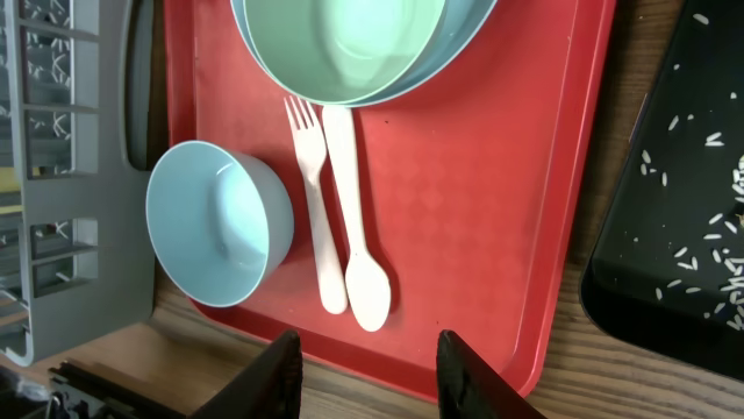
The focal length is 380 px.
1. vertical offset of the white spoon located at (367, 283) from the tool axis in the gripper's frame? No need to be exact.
In the end effector's frame, the vertical correction needed to align with the white spoon located at (367, 283) is 8 cm down.
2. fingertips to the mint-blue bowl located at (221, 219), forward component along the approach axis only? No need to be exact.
21 cm.
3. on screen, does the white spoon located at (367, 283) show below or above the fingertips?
The white spoon located at (367, 283) appears above the fingertips in the picture.
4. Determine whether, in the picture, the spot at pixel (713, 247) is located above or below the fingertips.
The spot at pixel (713, 247) appears above the fingertips in the picture.
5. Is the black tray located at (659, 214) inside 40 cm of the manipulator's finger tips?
yes
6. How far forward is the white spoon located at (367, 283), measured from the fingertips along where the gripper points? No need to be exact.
Looks like 14 cm.
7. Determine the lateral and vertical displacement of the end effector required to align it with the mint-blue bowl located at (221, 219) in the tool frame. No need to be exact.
It's 13 cm to the left and 7 cm down in the gripper's frame.
